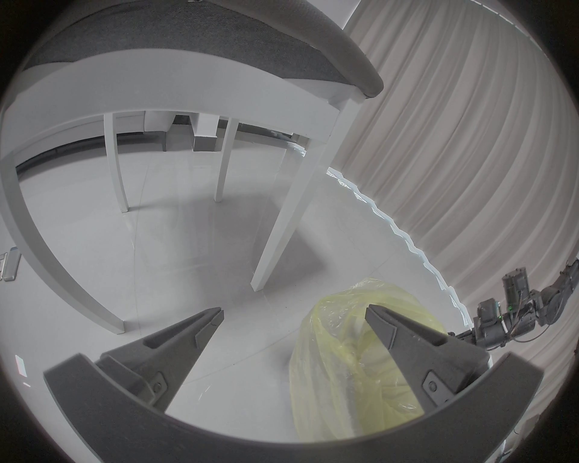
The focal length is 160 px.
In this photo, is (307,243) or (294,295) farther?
(307,243)

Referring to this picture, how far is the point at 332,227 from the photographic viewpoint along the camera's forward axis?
0.740m

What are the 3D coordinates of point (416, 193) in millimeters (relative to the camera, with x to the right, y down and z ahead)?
(969, -306, 977)

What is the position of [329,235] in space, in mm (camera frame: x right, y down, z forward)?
(173, 13, 677)

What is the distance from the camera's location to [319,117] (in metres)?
0.128

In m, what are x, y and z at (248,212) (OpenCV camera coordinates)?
(-0.158, -0.078, 0.579)

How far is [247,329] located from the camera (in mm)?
301

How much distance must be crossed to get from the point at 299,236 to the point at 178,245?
406 mm

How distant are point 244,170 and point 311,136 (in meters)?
0.770

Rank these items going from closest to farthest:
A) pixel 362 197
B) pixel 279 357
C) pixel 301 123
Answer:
pixel 301 123 → pixel 279 357 → pixel 362 197

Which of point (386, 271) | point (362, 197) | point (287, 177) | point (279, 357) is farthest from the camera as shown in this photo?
point (362, 197)

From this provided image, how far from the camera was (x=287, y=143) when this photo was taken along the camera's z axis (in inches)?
69.43

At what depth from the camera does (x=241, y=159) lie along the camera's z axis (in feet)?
3.011

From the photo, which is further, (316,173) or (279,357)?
(279,357)

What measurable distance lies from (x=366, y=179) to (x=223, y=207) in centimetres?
120.5

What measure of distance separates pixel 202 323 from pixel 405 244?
1.313m

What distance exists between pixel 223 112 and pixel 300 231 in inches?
21.59

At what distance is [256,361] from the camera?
0.258 metres

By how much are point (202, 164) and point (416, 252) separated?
5.029ft

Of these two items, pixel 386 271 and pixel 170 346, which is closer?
pixel 170 346

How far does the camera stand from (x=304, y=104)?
0.112 meters

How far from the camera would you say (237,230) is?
1.621 ft

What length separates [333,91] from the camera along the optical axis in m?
0.124
